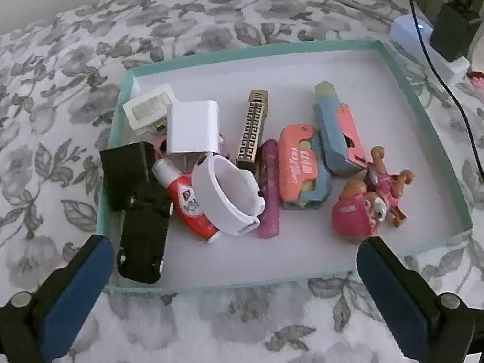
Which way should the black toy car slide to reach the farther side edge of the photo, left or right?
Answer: right
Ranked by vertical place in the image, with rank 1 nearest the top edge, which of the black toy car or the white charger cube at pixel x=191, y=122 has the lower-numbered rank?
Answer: the white charger cube
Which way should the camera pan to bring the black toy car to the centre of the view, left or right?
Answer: left
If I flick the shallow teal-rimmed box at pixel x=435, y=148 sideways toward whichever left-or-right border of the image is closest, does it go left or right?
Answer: right
